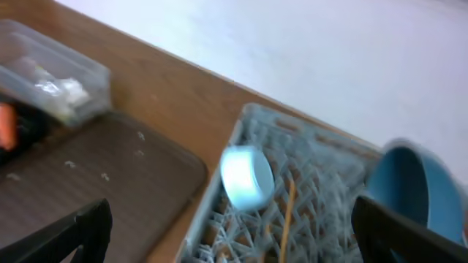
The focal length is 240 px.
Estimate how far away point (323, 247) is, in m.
0.43
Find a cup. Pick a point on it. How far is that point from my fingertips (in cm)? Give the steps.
Where the fingertips would meet: pixel (231, 217), depth ≈ 9.5 cm
Cup: pixel (247, 175), depth ≈ 37.8 cm
Ahead = object depth - fingertip depth = 37.8 - 9.5 = 28.3 cm
Right of the fingertips ≈ 2.5 cm
Down from the fingertips ≈ 3.7 cm
Distance = √(ahead² + right² + down²) = √(28.3² + 2.5² + 3.7²) = 28.7 cm
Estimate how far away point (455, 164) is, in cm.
60.6
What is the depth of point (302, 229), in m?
0.45
